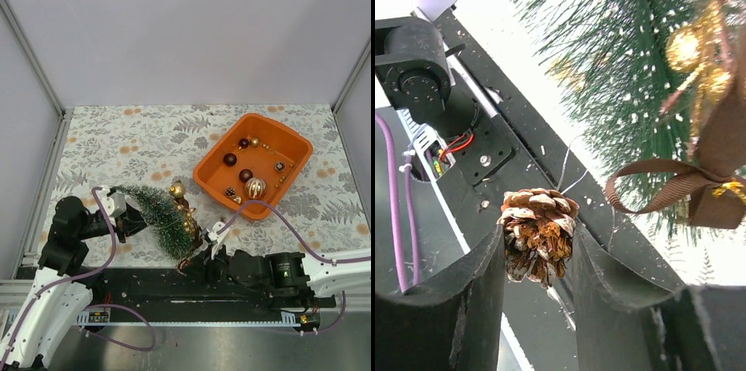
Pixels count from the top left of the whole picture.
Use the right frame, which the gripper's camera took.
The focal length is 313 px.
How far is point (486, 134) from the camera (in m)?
0.403
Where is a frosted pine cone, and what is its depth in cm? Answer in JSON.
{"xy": [537, 231], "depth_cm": 13.1}
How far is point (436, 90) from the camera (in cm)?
32.0
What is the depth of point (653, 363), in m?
0.033
